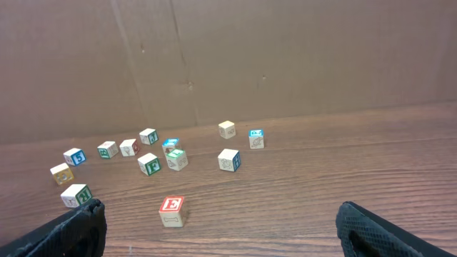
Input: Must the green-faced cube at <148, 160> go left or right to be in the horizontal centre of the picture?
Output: right
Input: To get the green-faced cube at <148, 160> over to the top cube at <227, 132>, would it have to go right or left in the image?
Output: right
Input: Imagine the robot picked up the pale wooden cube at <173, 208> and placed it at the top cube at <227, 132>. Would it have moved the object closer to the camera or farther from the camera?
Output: farther
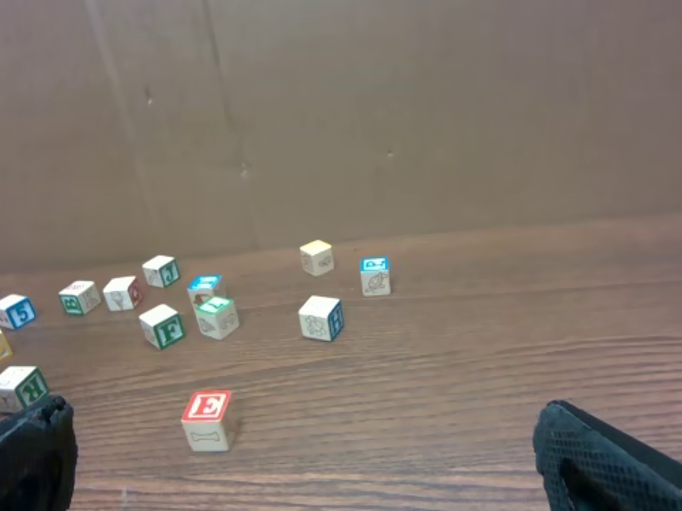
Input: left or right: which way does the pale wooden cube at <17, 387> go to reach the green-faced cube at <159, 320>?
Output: right
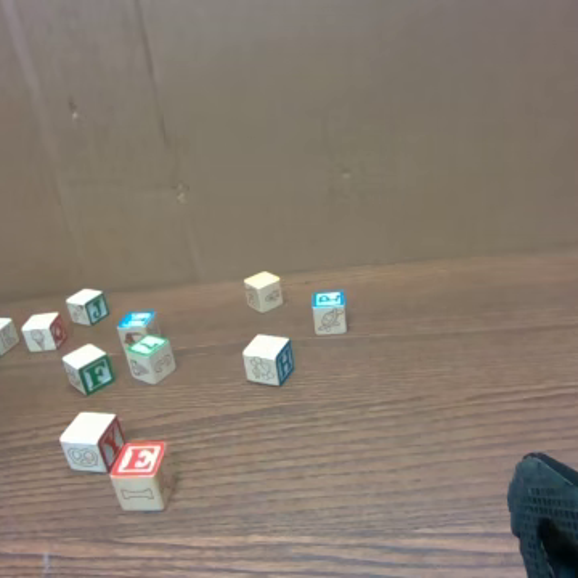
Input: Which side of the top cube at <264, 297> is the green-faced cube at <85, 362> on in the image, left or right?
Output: left
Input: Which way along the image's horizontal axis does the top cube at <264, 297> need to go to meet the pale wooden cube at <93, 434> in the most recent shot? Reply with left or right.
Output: left
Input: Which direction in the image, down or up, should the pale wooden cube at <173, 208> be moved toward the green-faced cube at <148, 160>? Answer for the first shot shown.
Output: up
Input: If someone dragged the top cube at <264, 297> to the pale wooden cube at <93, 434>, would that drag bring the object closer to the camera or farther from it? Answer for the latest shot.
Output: closer
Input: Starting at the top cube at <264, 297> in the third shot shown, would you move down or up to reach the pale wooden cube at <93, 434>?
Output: down
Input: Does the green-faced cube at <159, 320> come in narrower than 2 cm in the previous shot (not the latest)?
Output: no
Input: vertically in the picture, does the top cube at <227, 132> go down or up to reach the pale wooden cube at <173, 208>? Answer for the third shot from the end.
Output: down
